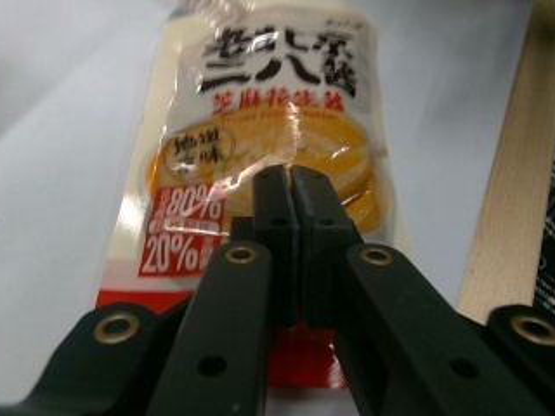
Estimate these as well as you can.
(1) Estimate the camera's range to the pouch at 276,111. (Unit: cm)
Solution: 12.6
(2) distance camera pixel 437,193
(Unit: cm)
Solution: 13.9
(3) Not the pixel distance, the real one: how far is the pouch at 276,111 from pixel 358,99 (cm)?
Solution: 3.2
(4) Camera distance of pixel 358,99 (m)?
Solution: 0.137
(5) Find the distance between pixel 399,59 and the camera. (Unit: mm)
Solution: 173
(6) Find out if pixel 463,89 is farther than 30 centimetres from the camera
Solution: No
